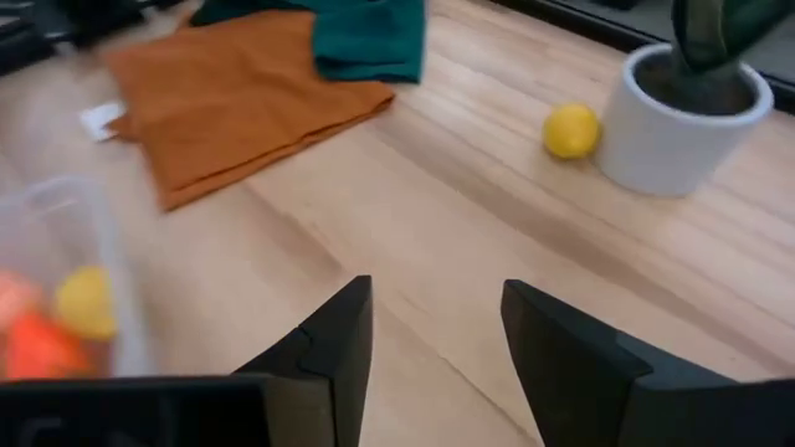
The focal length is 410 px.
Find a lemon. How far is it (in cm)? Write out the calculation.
Pixel: (573, 130)
Edges: (571, 104), (571, 158)
Apparent size = 158 - 104 = 54 px
Real size ≈ 4.4 cm
Depth = focal length * real size / apparent size = 410 * 4.4 / 54 = 33.4 cm
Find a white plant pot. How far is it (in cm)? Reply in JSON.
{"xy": [666, 144], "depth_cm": 28.2}
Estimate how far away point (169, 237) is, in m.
0.314
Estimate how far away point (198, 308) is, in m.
0.278
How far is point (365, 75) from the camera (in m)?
0.416
